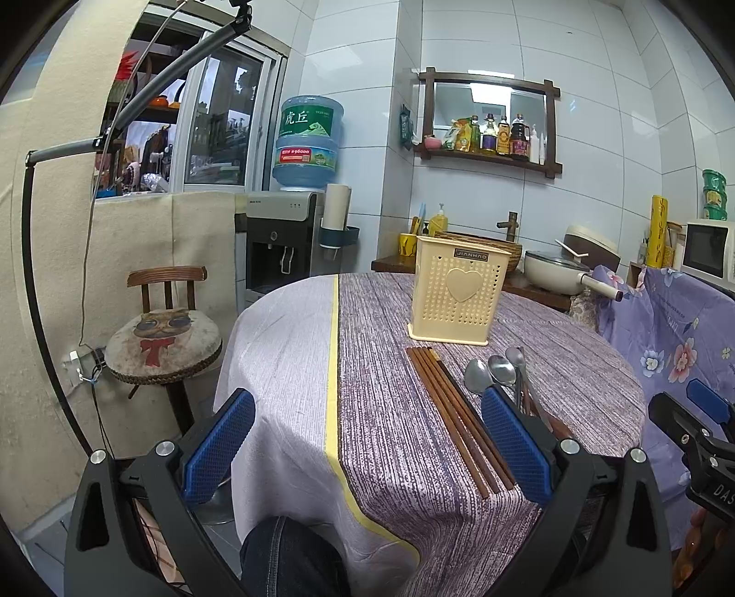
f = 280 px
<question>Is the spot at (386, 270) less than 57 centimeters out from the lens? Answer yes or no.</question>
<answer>No.</answer>
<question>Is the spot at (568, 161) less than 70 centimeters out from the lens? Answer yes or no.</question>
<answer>No.</answer>
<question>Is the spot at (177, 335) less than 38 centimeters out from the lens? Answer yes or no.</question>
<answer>No.</answer>
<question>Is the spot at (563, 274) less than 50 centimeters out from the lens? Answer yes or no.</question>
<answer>No.</answer>
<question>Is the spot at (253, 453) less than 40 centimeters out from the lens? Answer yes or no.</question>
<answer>Yes.</answer>
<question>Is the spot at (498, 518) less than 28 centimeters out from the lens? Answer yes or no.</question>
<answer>Yes.</answer>
